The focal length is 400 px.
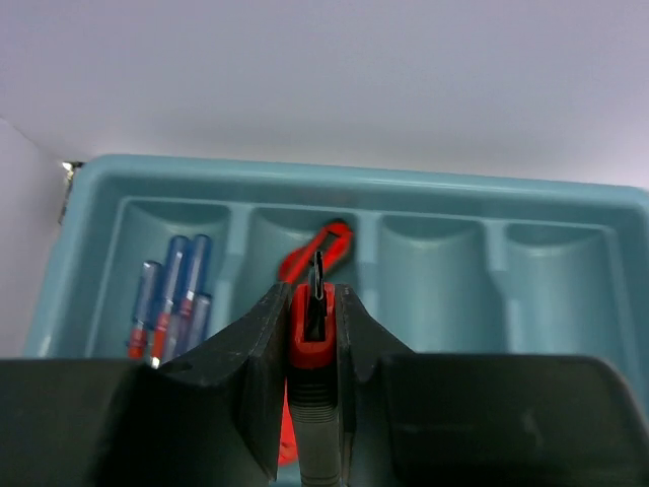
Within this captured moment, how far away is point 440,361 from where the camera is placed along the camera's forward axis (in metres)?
0.034

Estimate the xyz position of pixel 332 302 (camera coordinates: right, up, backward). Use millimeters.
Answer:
(2, -17, -125)

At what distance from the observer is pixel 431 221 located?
0.364 meters

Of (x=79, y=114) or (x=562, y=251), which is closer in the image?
(x=79, y=114)

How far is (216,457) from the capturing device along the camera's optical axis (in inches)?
2.39

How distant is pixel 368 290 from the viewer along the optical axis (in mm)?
320

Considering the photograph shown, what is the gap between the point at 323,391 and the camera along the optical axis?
11.5 centimetres

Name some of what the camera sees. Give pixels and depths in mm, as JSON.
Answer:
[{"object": "red-and-black utility knife", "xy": [310, 341], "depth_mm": 115}]

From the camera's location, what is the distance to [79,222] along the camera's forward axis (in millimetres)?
313

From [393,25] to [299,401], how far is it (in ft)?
0.772

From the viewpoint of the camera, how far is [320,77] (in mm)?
298

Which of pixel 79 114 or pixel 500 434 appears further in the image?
pixel 79 114

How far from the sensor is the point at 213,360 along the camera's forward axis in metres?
0.078

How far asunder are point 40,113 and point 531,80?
41.7 cm

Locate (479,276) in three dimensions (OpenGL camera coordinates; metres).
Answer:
(0.142, -0.026, -0.369)

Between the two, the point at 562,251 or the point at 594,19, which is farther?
the point at 562,251

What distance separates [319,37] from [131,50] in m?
0.136

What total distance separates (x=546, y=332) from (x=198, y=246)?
1.107 ft
